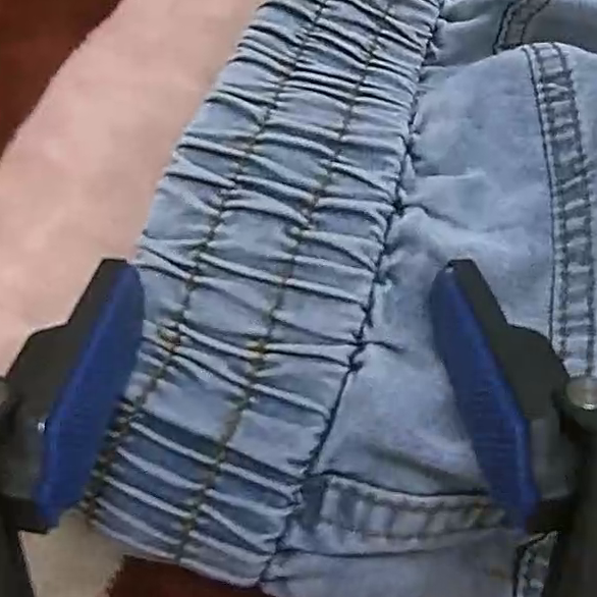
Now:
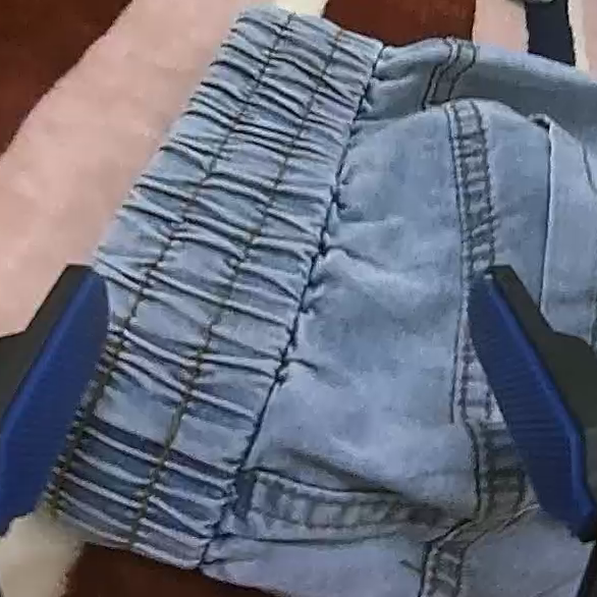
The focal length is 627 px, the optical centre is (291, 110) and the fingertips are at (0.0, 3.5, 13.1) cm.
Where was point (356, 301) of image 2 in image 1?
[439, 269]
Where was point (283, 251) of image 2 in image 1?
[353, 212]
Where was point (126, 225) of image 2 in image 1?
[170, 200]
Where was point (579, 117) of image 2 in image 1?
out of view
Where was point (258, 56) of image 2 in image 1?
out of view
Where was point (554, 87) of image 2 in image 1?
out of view
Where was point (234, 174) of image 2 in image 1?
[293, 125]
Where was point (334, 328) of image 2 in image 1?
[414, 300]
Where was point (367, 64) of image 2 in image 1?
[433, 3]
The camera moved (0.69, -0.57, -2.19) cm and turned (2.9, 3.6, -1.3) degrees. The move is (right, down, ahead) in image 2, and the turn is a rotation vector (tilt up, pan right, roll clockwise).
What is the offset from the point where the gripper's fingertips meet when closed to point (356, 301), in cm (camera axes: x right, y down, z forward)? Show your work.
Match in image 1: (439, 269)
Lens distortion: too large to triangulate
Depth by eye ≈ 14.6 cm
Right of the camera ≈ 1.6 cm
Down from the camera ≈ 4.6 cm
From the fingertips = (right, down, depth) - fingertips = (1.6, 4.6, 14.6) - (0.0, 3.5, 13.1) = (1.6, 1.1, 1.5) cm
Would the fingertips close on that exact spot? maybe
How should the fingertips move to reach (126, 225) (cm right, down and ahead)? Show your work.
Match in image 1: (170, 200)
Lens distortion: small
With the camera's turn undone = (170, 200) rotated by (-2.9, -3.6, 1.3) degrees = (125, 231)
Parallax in y = 231 - 225 = 6 px, too small to triangulate
Depth by eye ≈ 15.2 cm
Right of the camera ≈ -4.1 cm
Down from the camera ≈ 2.9 cm
From the fingertips = (right, down, depth) - fingertips = (-4.1, 2.9, 15.2) - (0.0, 3.5, 13.1) = (-4.1, -0.6, 2.1) cm
Would the fingertips close on that exact spot? no
